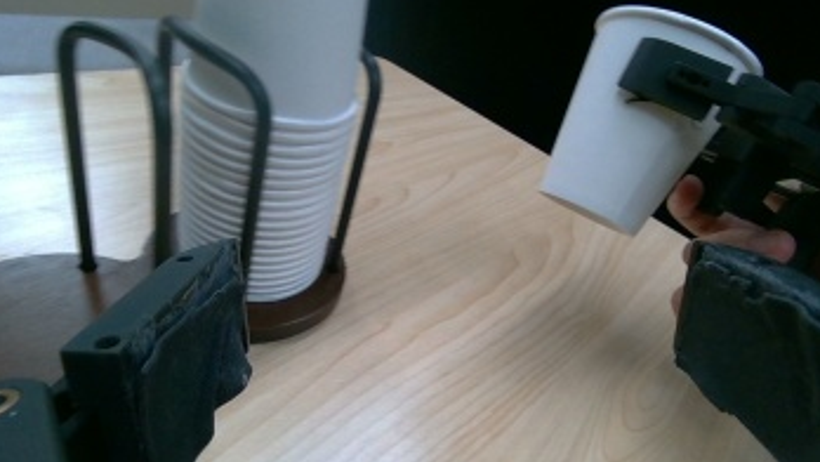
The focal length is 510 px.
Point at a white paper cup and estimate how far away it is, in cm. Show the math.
Location: (627, 147)
Edges: (577, 85), (704, 148)
Apparent size = √((704 − 577)² + (148 − 85)²) = 142 px
Physical size ≈ 6.5 cm
Depth = focal length × physical size / apparent size = 510 × 6.5 / 142 = 23.3 cm
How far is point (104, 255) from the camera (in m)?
0.266
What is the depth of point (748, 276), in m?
0.082
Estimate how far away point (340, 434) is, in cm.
22.4
